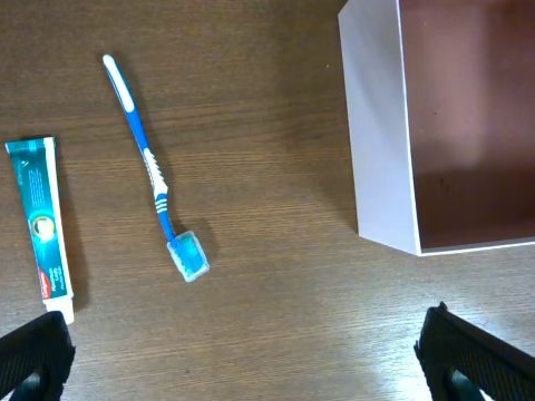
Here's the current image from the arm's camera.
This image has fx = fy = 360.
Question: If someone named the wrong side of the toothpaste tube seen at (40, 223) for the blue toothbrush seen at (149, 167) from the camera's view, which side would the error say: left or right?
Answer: left

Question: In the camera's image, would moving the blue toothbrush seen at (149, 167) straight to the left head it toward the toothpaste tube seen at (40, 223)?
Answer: yes

